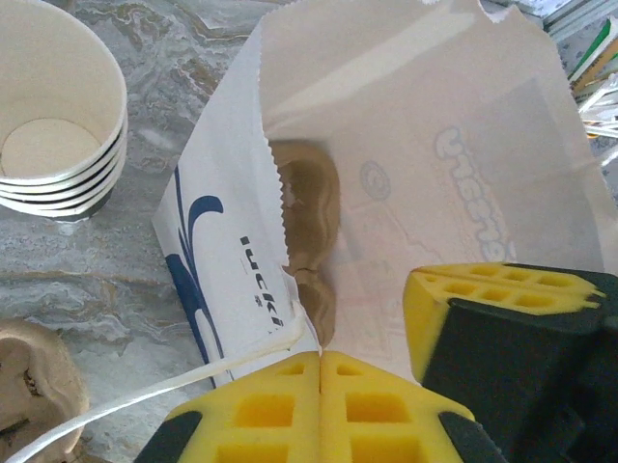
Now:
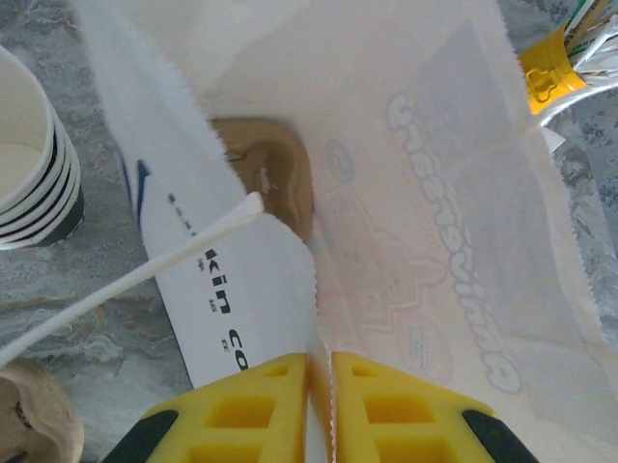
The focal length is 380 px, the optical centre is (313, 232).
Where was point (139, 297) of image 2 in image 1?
[151, 282]
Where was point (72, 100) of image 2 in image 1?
hidden
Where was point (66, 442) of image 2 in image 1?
[73, 410]
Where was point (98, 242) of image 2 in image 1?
[119, 224]
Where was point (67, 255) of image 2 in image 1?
[87, 233]
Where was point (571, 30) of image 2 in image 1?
[572, 82]
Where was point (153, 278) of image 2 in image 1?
[165, 264]
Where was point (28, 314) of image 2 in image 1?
[43, 286]
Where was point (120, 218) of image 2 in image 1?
[142, 204]
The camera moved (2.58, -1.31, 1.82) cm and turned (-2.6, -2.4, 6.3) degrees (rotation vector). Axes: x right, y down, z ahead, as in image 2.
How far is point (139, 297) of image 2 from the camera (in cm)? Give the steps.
Same point in image 1: (151, 282)
Lens distortion: small
Corrected for the turn = (151, 282) rotated by (2.6, 2.4, -6.3) degrees = (176, 280)
Shift in x = 176 − 139 = 37 px
Pixels from centre = 176 − 313 = -137 px
Depth = (focal length × move right − pixels from centre × move ahead) ÷ shift = (380 × 2.58 − (-137) × 1.82) ÷ 37 = (980.4 − (-249.34)) ÷ 37 = 1229.74 ÷ 37 = 33.2 cm
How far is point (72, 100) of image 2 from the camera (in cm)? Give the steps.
Same point in image 1: hidden, so can't triangulate
Depth by eye ≈ 33.5 cm
